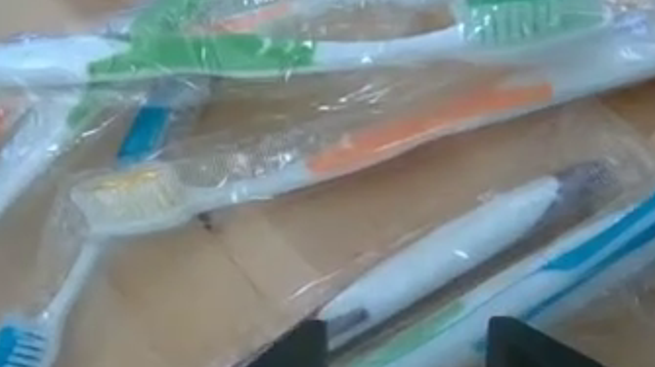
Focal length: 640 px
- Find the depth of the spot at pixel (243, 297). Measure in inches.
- approximately 6.5 in
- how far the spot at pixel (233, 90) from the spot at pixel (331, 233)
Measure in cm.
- approximately 5.4 cm
